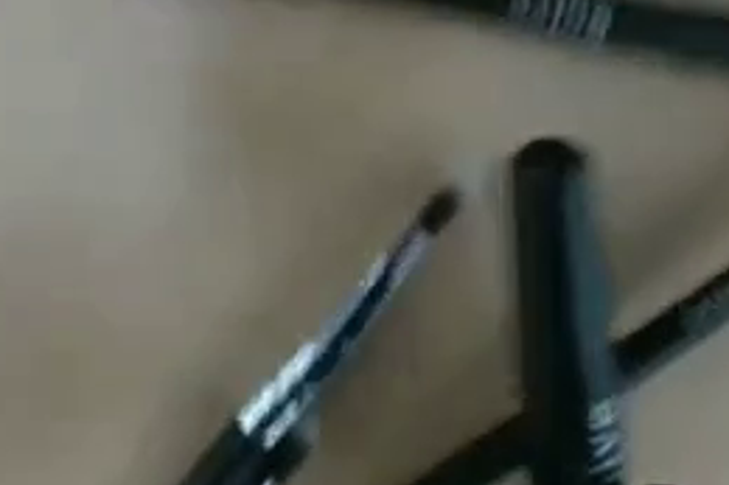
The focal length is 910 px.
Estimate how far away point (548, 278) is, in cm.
10.2
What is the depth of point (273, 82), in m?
0.103
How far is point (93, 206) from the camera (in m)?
0.103
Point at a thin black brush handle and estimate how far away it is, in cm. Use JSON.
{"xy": [570, 416], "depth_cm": 10.2}
